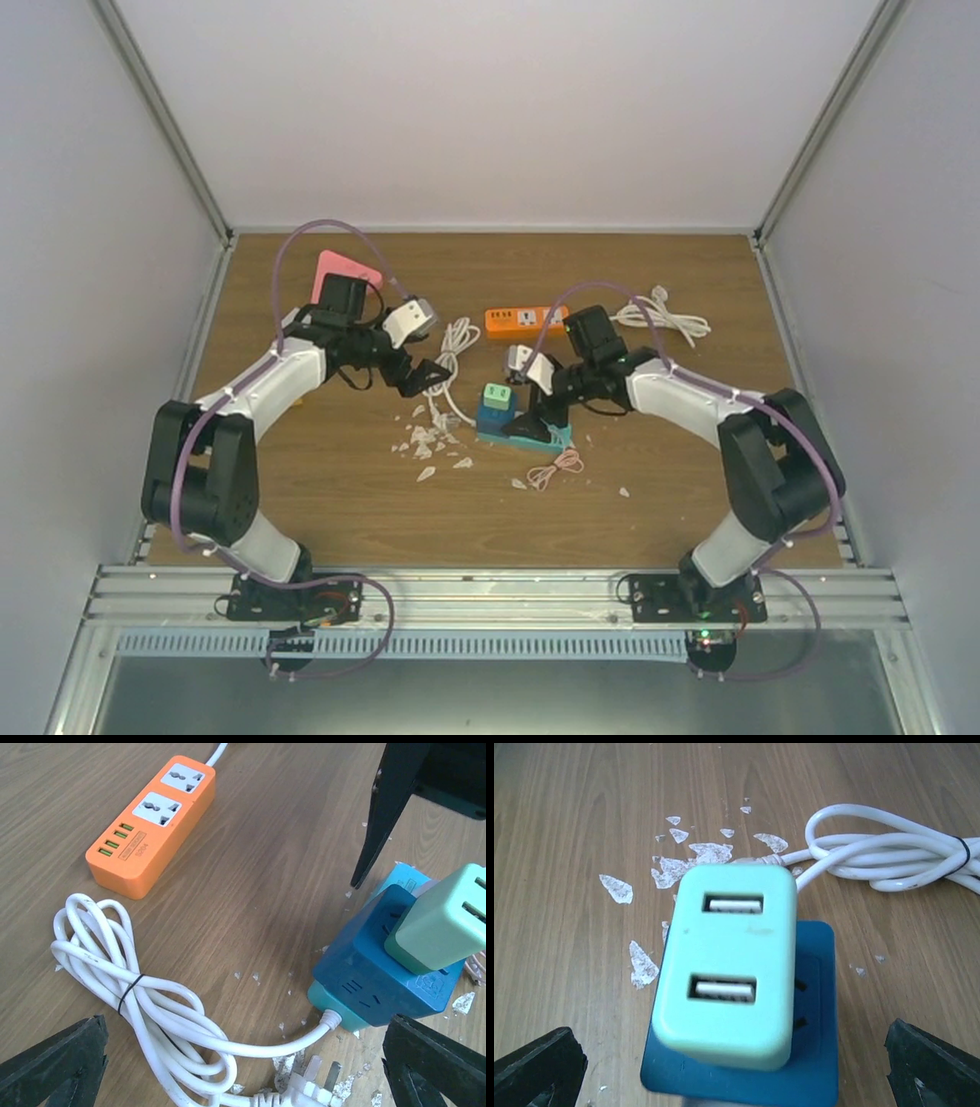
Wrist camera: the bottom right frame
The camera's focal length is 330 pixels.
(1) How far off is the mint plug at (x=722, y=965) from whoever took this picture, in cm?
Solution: 6.1 centimeters
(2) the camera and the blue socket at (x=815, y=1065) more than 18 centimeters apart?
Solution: No
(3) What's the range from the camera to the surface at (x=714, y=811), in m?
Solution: 0.265 meters
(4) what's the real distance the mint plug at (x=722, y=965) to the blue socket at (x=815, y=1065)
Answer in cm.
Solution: 5.1 centimeters
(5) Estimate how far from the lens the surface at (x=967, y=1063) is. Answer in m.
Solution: 0.069 meters
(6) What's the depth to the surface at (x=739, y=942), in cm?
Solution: 6.2 centimeters
